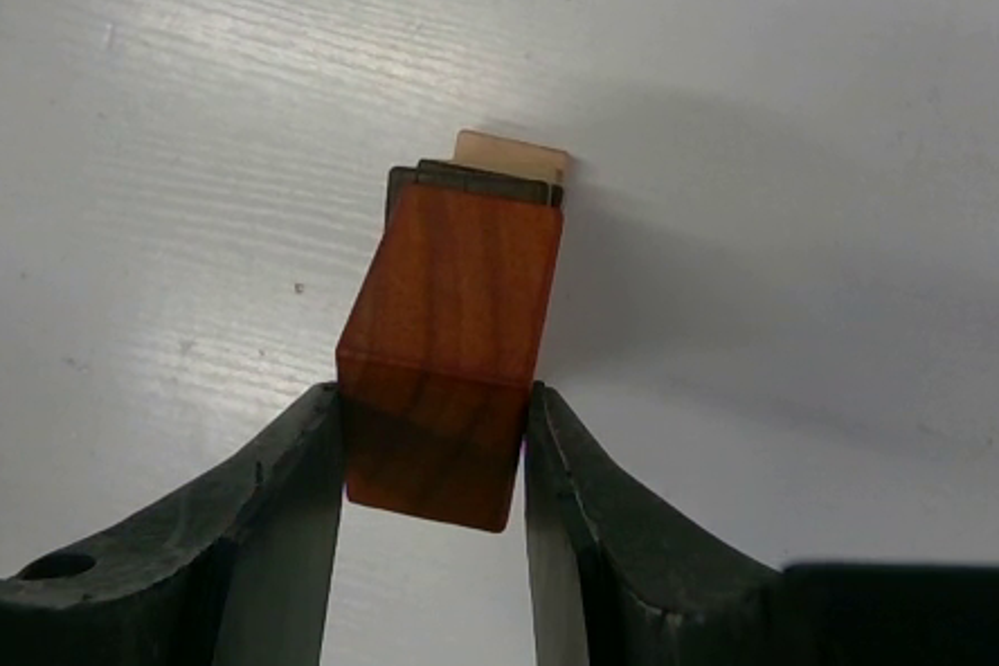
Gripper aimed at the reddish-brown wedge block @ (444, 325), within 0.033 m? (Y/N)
Y
